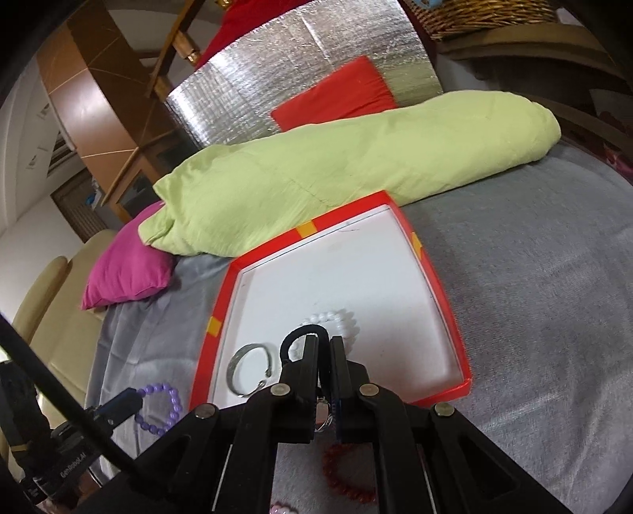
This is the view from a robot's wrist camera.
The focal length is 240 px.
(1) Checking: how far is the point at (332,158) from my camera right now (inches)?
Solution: Somewhere near 12.6 in.
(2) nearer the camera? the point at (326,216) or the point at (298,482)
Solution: That would be the point at (298,482).
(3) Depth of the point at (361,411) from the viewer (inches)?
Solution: Somewhere near 2.9 in.
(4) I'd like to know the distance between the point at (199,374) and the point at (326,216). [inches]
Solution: Estimated: 10.4 in.
